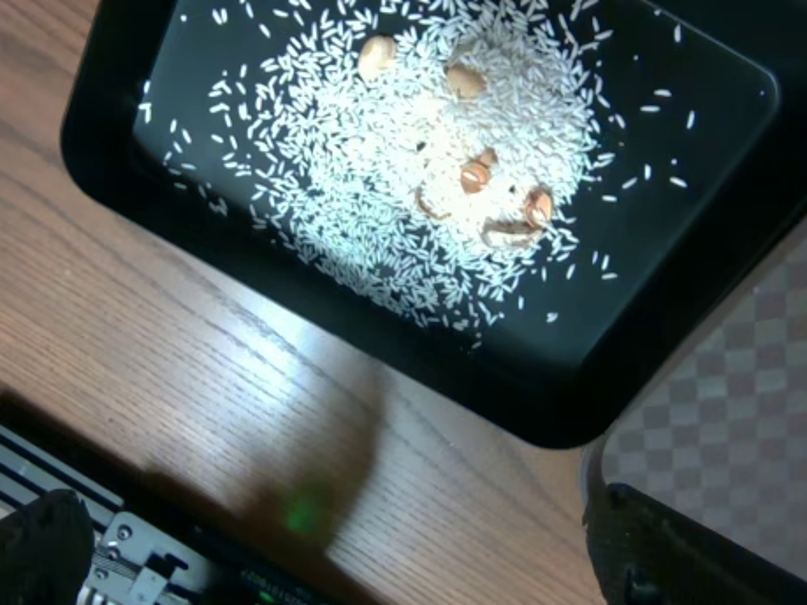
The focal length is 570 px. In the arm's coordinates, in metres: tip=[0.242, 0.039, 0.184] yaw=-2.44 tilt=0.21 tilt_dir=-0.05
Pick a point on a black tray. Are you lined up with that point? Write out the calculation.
Black tray: pixel (772, 69)
Going straight down, the gripper lands at: (393, 264)
Offset right in the picture: about 0.145 m
Offset up in the picture: about 0.087 m
Picture right, in the arm's axes = (cos(yaw), sin(yaw)) = (cos(-2.44), sin(-2.44)) = (-0.764, -0.645)
Picture up, in the arm's axes = (-sin(yaw), cos(yaw)) = (0.645, -0.764)
Move = offset right * picture right + offset up * picture up = 0.145 * (-0.764, -0.645) + 0.087 * (0.645, -0.764) = (-0.055, -0.160) m
Target = tip + move = (0.242, 0.039) + (-0.055, -0.160) = (0.187, -0.121) m
Length of the move = sqrt((-0.055)^2 + (-0.160)^2) = 0.169 m
Lined up (within 0.02 m)? 0.169 >= 0.02, so no
